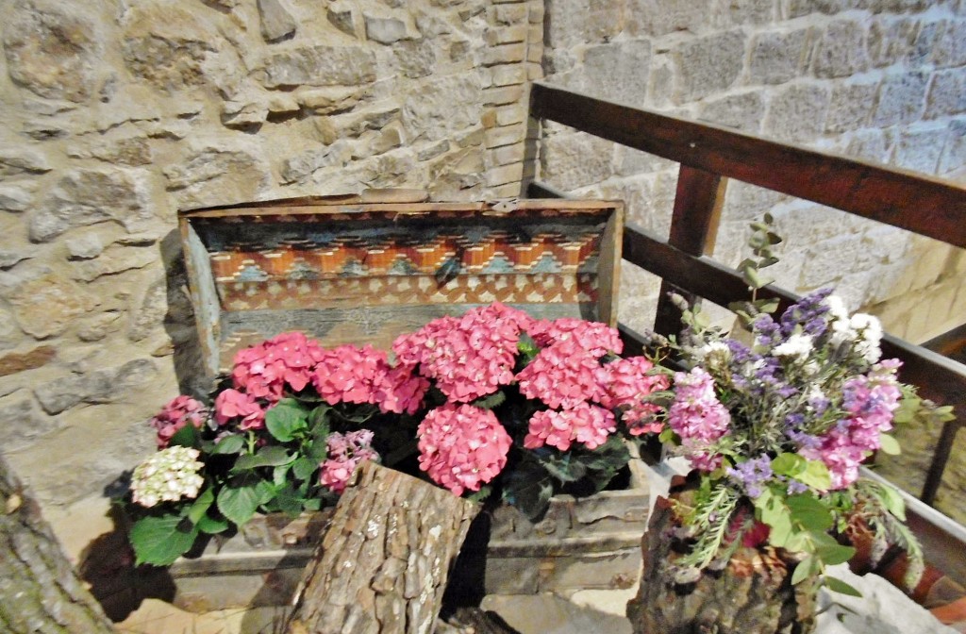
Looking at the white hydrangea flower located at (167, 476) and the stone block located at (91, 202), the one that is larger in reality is the stone block.
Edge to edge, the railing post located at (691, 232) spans 0.3 feet.
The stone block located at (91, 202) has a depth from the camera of 5.0 feet.
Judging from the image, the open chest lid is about 2.8 feet long.
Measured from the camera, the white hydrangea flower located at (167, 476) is 4.7 feet away.
